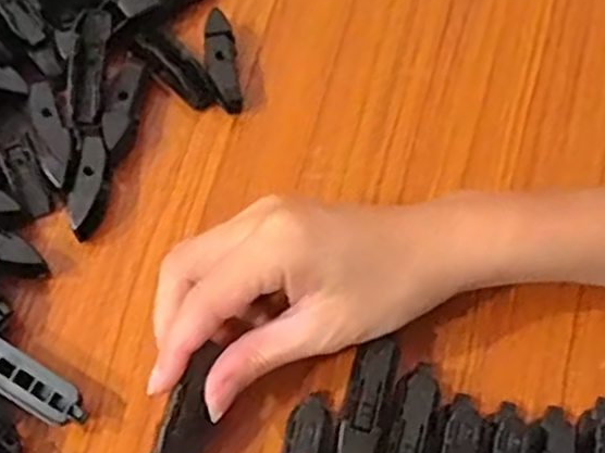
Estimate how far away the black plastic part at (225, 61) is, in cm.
39.0
